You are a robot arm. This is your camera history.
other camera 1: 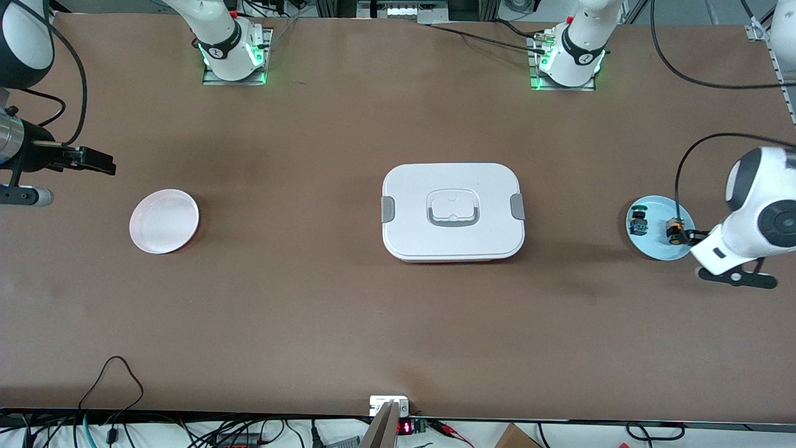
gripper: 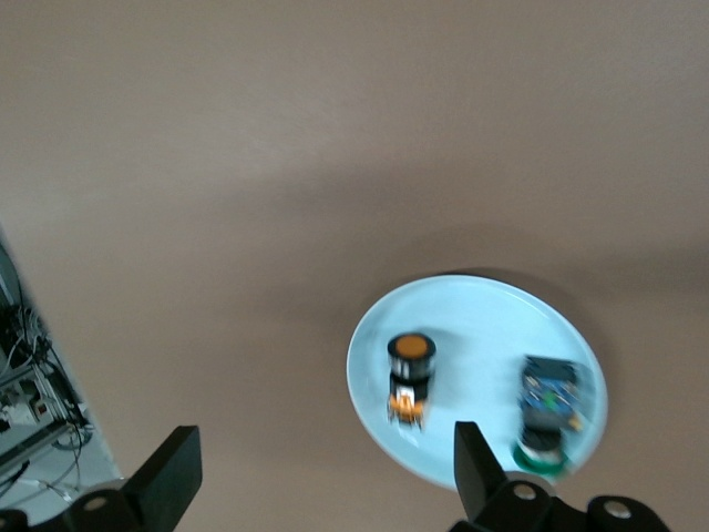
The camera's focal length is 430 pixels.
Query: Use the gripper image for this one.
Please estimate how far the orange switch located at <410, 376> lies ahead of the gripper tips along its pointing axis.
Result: 13.5 cm
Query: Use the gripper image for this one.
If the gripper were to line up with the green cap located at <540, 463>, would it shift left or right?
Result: Right
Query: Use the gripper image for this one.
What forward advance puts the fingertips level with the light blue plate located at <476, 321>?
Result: 14.7 cm
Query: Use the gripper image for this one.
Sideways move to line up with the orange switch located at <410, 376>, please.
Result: 4.7 cm to the right
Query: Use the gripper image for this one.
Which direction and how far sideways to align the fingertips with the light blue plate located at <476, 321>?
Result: 9.6 cm to the right
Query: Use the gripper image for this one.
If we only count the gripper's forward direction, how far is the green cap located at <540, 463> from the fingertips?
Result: 12.6 cm
